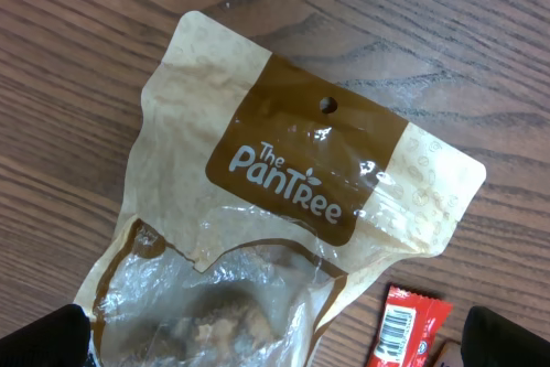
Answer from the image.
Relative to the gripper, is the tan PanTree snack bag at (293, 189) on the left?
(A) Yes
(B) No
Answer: (B)
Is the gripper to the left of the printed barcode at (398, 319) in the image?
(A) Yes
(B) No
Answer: (A)
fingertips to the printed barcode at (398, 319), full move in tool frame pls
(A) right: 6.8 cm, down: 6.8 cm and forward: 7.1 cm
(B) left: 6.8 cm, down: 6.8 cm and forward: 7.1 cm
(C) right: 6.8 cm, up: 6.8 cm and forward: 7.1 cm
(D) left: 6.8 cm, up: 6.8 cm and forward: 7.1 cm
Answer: (A)
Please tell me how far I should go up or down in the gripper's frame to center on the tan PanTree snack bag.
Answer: up: 0.8 cm
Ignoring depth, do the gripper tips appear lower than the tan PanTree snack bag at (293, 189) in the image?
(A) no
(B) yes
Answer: (B)
